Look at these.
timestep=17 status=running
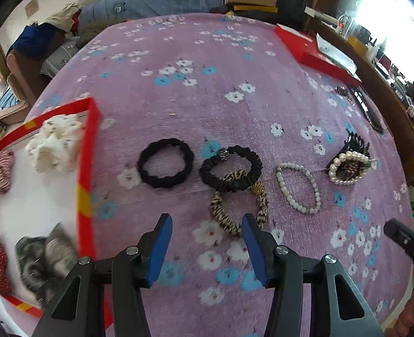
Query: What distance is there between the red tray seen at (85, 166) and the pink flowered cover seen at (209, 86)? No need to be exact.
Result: Best guess: 193 mm.
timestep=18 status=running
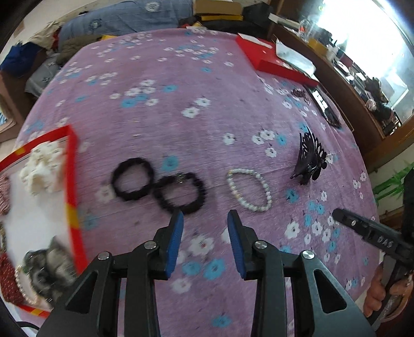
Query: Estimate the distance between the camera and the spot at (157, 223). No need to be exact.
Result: 167 mm or so.
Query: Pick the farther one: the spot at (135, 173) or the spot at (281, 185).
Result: The farther one is the spot at (281, 185).
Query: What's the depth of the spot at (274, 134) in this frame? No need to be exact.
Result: Looks like 251 mm.
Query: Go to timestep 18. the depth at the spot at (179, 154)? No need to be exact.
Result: The spot at (179, 154) sits about 206 mm away.
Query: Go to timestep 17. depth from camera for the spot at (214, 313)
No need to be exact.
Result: About 111 mm from the camera.
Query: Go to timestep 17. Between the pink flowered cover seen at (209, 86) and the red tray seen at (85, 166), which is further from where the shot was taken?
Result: That's the pink flowered cover.
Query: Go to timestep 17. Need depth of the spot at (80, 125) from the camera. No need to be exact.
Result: The depth is 155 mm.
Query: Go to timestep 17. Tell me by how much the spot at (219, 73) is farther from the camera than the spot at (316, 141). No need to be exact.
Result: Roughly 42 mm farther from the camera.
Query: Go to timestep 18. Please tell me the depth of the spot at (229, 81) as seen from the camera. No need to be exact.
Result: Approximately 294 mm.
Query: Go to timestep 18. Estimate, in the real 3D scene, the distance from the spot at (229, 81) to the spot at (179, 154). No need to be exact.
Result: They're about 207 mm apart.
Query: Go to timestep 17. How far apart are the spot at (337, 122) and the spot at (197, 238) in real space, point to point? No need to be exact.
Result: Roughly 298 mm.
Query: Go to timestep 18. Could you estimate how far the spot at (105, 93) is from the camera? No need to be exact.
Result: Looks like 233 mm.
